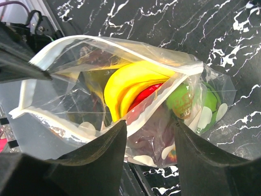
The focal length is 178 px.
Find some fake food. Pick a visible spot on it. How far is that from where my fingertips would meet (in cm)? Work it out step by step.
Where the fingertips would meet: at (150, 122), depth ≈ 14.9 cm
Fake food: at (130, 81), depth ≈ 26.6 cm
Forward = object depth - fingertip depth = 26.6 - 14.9 = 11.7 cm
Right of the fingertips ≈ -3.1 cm
Down from the fingertips ≈ -4.6 cm
Distance = sqrt(forward^2 + right^2 + down^2) = sqrt(11.7^2 + (-3.1)^2 + (-4.6)^2) = 12.9 cm
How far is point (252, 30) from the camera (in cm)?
25.9
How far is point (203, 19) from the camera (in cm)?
29.3
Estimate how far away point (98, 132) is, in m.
0.224
